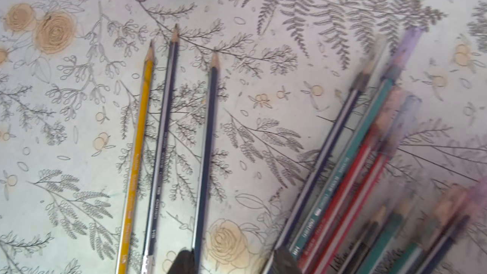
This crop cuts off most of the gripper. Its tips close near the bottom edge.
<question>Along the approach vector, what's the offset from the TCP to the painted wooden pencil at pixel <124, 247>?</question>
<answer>0.057 m</answer>
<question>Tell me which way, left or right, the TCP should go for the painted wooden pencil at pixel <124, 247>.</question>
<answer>left</answer>
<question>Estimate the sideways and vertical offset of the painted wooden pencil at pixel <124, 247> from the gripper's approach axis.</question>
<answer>0.075 m to the left; 0.062 m down</answer>
